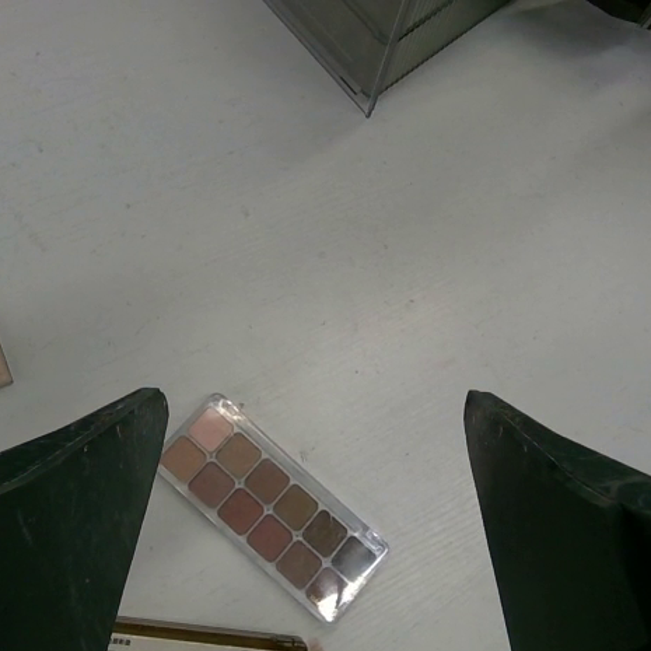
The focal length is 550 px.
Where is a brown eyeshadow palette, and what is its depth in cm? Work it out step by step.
Position in the image: (228, 469)
Edges: (182, 427), (361, 588)
Apparent span = √((361 - 182)² + (588 - 427)²) = 241 px
True span ≈ 13.1 cm
Depth = focal length × true span / apparent span = 550 × 13.1 / 241 = 29.9 cm
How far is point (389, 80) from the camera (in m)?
0.356
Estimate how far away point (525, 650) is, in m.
0.104
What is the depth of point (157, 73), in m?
0.350
